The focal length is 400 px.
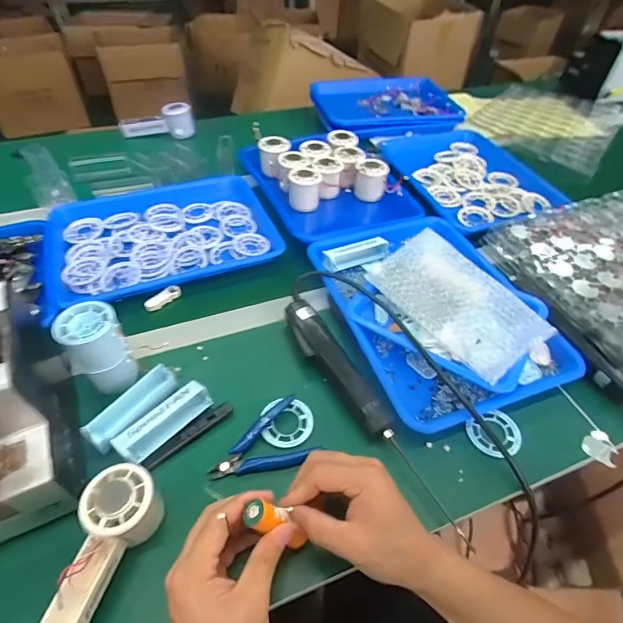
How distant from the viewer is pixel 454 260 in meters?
0.547

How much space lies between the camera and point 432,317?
0.505 metres

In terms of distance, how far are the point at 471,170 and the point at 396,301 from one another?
1.488ft

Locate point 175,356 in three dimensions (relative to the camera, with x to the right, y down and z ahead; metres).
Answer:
(-0.171, 0.057, 0.497)

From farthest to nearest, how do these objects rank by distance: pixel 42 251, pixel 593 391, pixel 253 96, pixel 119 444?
pixel 253 96 → pixel 42 251 → pixel 593 391 → pixel 119 444

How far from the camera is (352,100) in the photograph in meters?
1.022

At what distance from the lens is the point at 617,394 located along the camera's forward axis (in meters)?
0.471

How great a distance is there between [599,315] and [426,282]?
0.756ft

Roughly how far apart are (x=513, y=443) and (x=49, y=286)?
0.619 metres

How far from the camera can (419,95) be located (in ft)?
3.333

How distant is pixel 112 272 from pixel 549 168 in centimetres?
86.8

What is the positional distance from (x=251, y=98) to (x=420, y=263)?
4.922 ft

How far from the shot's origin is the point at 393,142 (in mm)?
944

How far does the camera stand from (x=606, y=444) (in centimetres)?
43.8

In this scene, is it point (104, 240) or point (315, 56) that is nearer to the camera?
point (104, 240)

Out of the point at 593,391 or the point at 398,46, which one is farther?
the point at 398,46

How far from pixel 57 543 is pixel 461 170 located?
0.875 m

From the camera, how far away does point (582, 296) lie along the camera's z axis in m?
0.545

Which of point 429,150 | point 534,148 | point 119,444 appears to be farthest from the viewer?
point 429,150

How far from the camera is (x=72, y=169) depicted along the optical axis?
746mm

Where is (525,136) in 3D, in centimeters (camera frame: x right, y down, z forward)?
(45.7, -37.4, 85.7)

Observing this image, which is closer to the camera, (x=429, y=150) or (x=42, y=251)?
(x=42, y=251)

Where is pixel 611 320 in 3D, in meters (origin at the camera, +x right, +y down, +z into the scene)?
(0.386, 0.012, 0.516)
